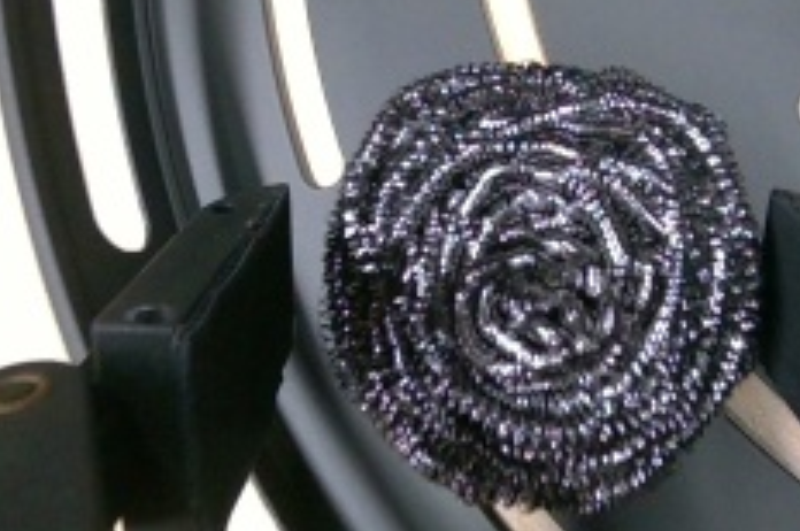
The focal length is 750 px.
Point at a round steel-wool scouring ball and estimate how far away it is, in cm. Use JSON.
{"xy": [539, 246], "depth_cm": 7.5}
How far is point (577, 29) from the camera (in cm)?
13.1
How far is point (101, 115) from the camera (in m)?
0.15
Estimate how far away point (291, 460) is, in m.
0.13
